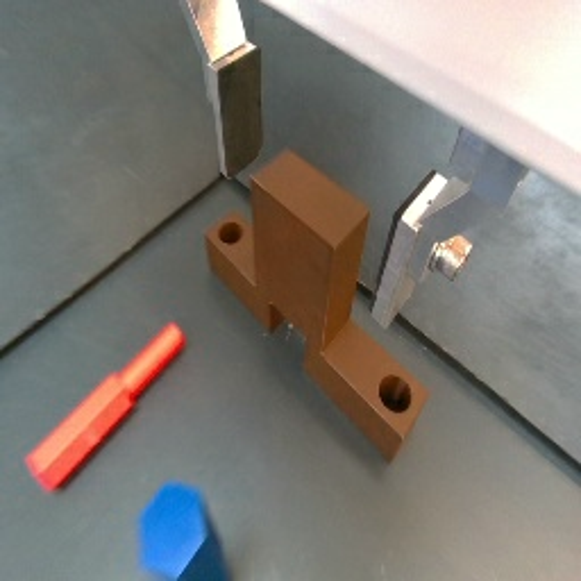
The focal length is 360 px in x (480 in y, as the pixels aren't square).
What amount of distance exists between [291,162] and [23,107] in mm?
210

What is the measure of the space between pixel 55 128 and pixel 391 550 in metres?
0.322

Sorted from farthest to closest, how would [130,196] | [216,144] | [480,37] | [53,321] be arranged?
[216,144] > [130,196] > [53,321] > [480,37]

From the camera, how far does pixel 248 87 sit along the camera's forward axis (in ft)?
0.500

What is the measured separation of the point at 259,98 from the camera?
160 millimetres

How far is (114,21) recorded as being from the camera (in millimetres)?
296

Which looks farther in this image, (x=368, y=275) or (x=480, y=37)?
(x=368, y=275)

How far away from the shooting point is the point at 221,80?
143mm

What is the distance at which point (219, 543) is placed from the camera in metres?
0.147

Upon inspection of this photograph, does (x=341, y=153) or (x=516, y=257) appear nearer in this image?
(x=516, y=257)

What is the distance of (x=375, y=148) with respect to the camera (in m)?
0.279

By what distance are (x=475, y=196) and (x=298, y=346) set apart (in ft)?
0.601

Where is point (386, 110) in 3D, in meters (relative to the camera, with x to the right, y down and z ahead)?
(0.080, -0.106, 0.274)

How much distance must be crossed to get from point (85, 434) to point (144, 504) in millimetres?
48

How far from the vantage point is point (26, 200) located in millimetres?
261

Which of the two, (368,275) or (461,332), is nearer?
(461,332)

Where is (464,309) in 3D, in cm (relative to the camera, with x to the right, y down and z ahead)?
(12.6, 0.9, 24.7)

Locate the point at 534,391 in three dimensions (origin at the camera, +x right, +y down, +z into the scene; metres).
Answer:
(0.161, 0.047, 0.226)

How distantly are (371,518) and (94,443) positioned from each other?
0.170 metres

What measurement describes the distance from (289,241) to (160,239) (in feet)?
0.544

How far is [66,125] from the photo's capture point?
276mm

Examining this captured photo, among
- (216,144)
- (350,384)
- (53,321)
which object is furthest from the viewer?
(216,144)

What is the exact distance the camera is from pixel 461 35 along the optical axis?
0.065 meters
